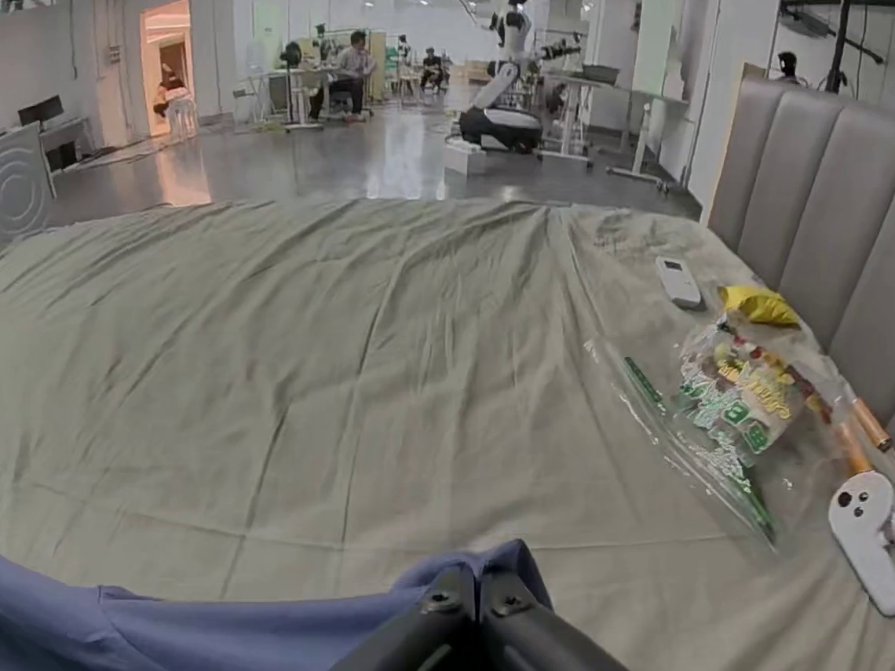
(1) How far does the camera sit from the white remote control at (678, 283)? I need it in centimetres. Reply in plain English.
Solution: Around 61 centimeters.
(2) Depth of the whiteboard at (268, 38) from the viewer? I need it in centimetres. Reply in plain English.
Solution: 491 centimeters, roughly.
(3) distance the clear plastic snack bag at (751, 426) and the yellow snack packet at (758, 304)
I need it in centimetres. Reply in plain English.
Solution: Roughly 29 centimeters.
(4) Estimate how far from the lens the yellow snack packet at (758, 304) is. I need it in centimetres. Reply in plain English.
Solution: Somewhere near 54 centimeters.
